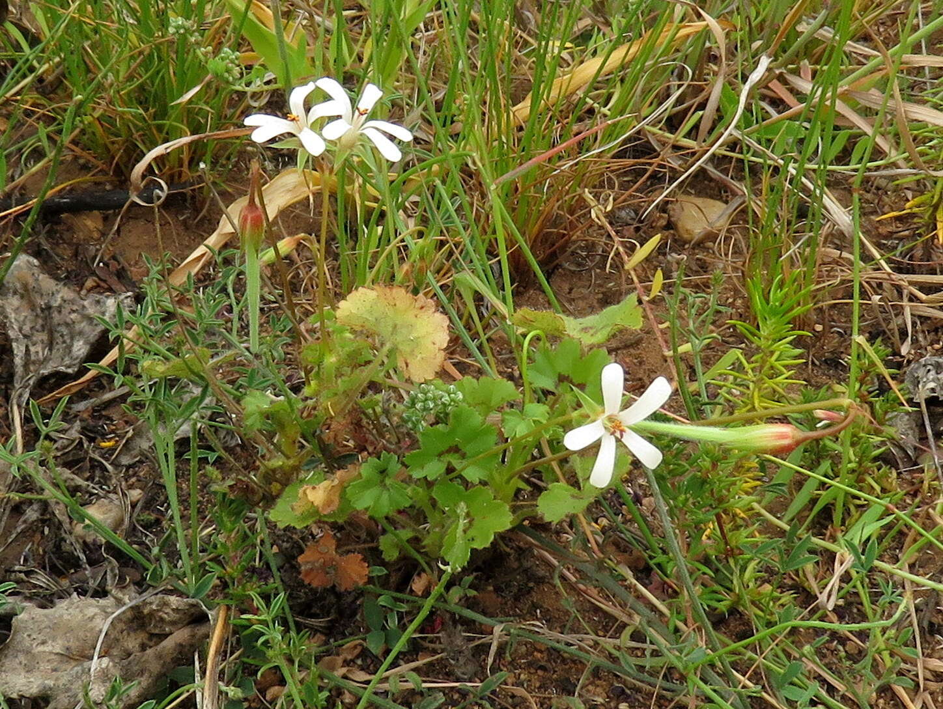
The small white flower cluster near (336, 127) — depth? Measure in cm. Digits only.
31.2
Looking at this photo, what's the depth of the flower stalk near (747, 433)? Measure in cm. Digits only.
28.9
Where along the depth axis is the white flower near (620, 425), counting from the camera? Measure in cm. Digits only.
29.0
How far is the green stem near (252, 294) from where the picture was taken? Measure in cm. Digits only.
31.2
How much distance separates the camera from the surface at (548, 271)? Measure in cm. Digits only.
45.4
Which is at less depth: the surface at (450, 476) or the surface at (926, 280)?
surface at (450, 476)
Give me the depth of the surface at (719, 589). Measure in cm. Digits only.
35.4
